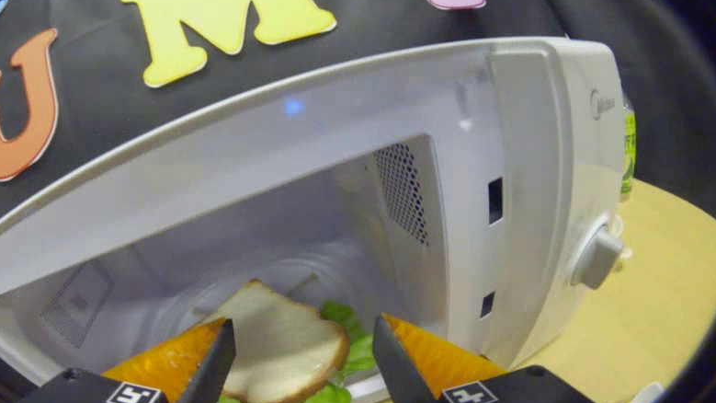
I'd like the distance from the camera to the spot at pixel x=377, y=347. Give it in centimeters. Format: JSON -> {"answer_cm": 13.9}
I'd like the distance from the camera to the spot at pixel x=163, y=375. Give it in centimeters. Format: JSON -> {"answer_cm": 7.1}
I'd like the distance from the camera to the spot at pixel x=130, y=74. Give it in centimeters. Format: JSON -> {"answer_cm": 35.3}
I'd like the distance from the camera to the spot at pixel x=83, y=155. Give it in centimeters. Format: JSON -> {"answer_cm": 34.5}
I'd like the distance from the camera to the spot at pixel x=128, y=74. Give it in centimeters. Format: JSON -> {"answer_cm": 35.1}
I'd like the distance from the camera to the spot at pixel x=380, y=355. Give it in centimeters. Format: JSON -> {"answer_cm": 12.9}
